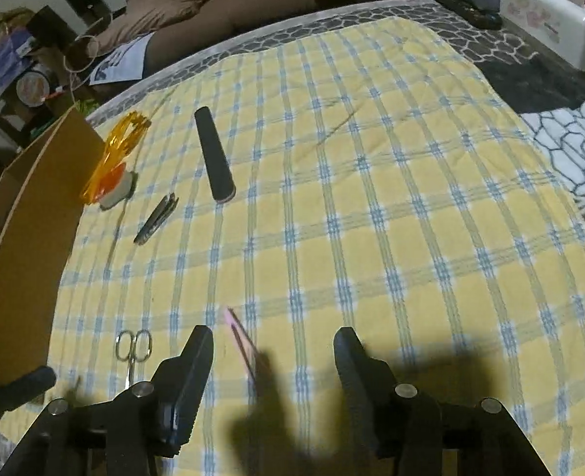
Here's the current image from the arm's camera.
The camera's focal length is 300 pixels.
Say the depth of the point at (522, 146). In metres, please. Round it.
Approximately 0.18m.

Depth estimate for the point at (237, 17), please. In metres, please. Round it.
Its depth is about 0.77m.

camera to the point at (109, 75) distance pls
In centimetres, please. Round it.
The depth is 85cm.

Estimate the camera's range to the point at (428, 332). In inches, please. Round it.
Maybe 6in.

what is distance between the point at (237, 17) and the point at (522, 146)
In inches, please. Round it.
Roughly 37in in a straight line.

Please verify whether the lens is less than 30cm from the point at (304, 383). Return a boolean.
true

